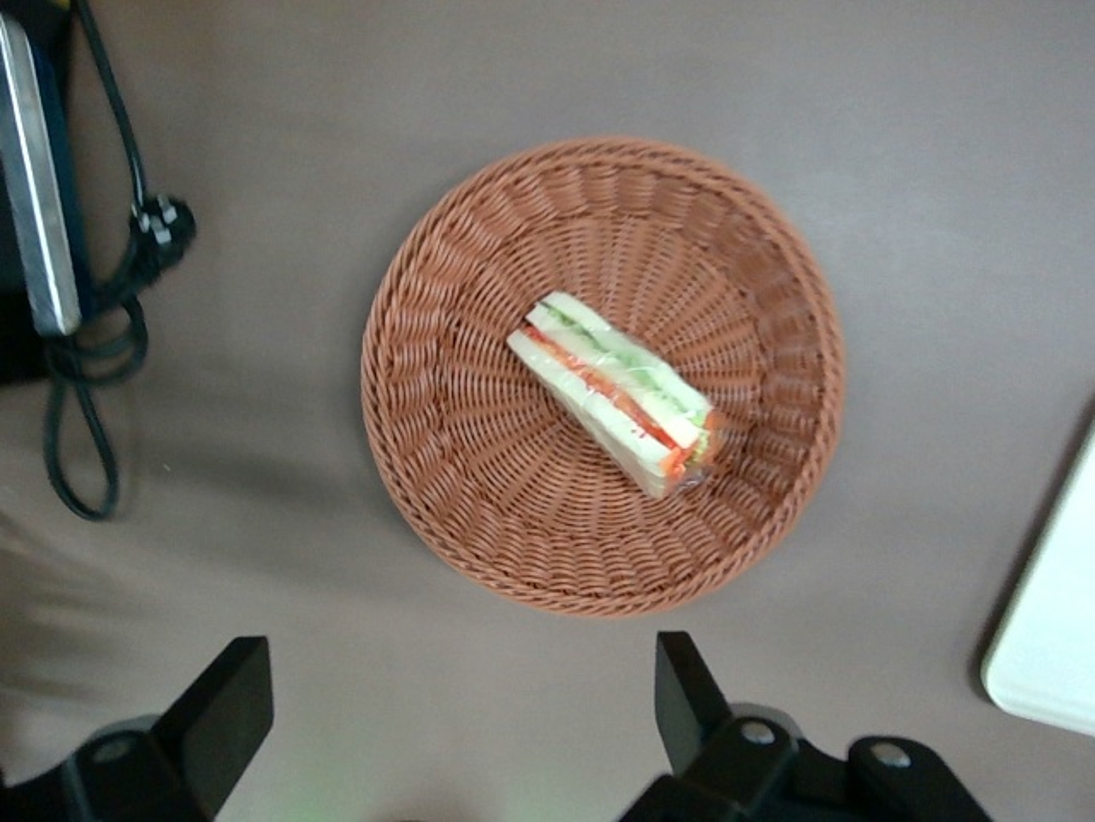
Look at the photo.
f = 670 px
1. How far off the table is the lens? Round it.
45 centimetres
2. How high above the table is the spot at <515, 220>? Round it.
2 centimetres
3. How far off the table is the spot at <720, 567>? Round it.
6 centimetres
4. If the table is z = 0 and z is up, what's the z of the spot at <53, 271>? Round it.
10 centimetres
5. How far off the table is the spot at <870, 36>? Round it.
0 centimetres
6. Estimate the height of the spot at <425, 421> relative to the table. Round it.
2 centimetres
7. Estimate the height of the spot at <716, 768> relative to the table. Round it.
37 centimetres
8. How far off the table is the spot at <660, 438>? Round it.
12 centimetres
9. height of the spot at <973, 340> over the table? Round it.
0 centimetres
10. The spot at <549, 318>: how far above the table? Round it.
4 centimetres
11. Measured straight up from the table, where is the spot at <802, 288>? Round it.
5 centimetres
